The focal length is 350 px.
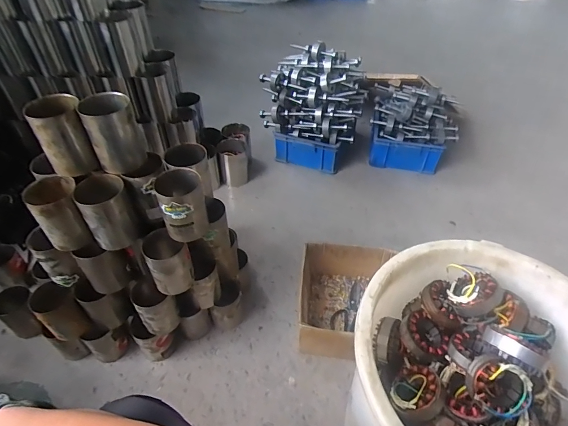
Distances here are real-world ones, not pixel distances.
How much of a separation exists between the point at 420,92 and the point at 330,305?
923 mm

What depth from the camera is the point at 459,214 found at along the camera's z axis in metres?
1.375

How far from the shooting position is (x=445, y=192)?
1.474 metres

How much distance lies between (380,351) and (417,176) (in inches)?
40.10

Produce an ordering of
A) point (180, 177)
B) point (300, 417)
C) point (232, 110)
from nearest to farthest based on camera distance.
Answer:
point (180, 177) < point (300, 417) < point (232, 110)

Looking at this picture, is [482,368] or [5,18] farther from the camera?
[5,18]

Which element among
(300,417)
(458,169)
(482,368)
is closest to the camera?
(482,368)

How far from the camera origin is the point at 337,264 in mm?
1097

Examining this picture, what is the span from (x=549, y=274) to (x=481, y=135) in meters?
1.437

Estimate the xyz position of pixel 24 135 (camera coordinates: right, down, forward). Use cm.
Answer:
(-84.4, -25.1, 115.5)

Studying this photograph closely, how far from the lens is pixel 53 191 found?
710mm

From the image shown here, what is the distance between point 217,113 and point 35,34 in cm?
89.6

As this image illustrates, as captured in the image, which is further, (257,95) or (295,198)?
(257,95)

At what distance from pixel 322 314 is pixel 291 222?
1.234ft

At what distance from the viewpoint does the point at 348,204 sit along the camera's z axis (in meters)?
1.391

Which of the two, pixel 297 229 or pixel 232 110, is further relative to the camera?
pixel 232 110

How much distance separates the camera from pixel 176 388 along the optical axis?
91.5cm

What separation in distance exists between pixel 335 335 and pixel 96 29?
1.087 metres

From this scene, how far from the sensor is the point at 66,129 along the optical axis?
658 millimetres

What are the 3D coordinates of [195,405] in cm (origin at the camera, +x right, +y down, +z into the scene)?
(-22.1, 48.0, 88.3)

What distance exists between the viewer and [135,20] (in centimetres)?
107.3

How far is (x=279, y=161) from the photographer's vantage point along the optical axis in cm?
155.3

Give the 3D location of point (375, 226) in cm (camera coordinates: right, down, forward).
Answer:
(34.3, 5.2, 133.5)
